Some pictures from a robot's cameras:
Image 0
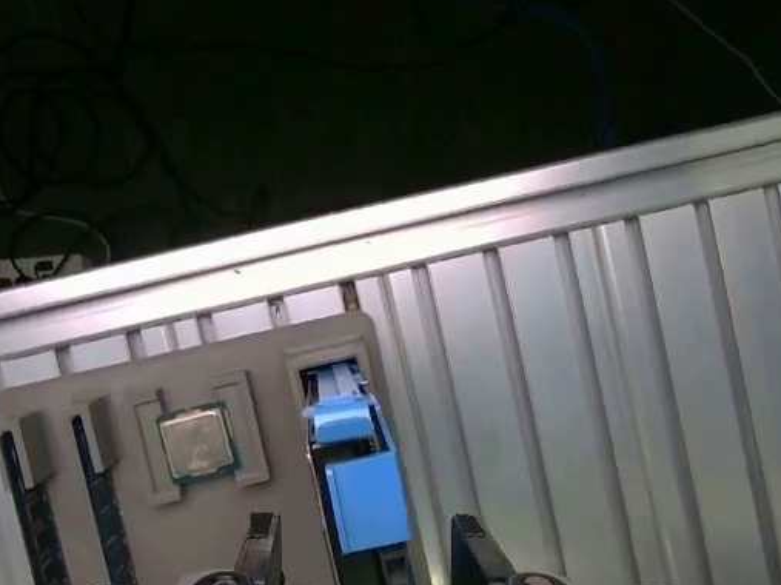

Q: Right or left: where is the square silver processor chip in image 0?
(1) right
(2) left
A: (2)
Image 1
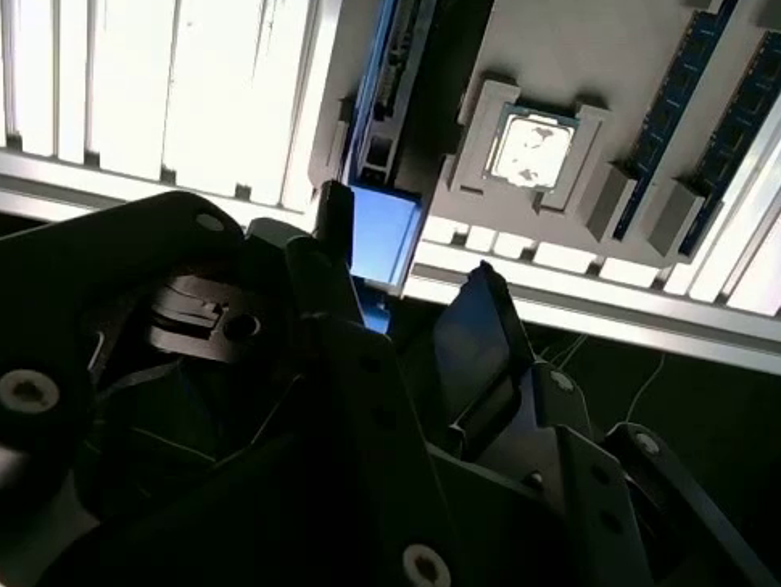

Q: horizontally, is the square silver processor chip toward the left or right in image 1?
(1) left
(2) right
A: (2)
